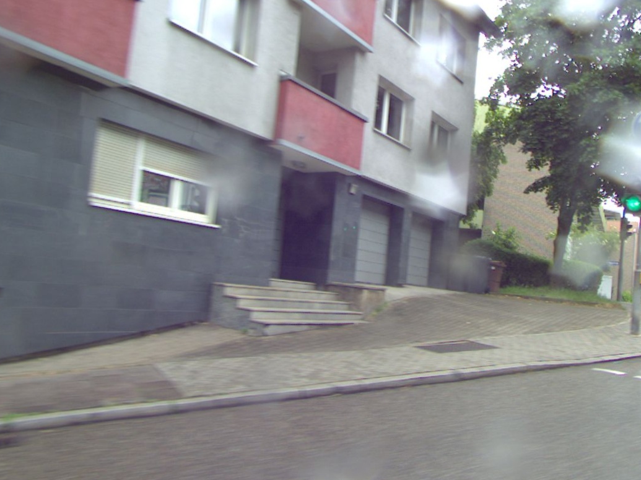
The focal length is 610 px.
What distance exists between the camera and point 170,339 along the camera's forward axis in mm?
9020

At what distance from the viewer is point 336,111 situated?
12588mm

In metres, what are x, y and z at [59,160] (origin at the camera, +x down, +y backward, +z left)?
(-0.99, -8.03, 3.38)

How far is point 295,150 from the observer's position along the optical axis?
1174 centimetres

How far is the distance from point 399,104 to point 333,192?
3893 millimetres

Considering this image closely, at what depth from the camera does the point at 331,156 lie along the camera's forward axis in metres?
12.5

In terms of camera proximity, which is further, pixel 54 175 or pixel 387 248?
pixel 387 248

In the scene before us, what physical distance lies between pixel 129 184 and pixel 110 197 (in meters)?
0.36

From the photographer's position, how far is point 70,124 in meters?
8.14

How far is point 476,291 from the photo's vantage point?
56.3 feet

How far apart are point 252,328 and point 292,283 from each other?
10.4 ft

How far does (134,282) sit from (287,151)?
13.8 feet

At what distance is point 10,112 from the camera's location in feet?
24.6

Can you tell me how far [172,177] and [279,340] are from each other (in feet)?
9.95

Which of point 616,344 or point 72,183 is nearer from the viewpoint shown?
point 72,183

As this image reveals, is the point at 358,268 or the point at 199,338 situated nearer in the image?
the point at 199,338

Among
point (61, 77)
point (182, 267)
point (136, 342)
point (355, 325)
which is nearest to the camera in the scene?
point (61, 77)

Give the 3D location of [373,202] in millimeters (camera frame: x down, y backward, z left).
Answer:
(-930, -15550, -1366)

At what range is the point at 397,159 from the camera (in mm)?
15336

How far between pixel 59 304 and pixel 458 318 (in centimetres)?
751

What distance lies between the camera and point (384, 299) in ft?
44.0

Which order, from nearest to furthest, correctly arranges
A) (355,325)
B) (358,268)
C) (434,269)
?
(355,325), (358,268), (434,269)

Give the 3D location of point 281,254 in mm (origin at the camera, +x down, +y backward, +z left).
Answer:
(318, -13795, 866)
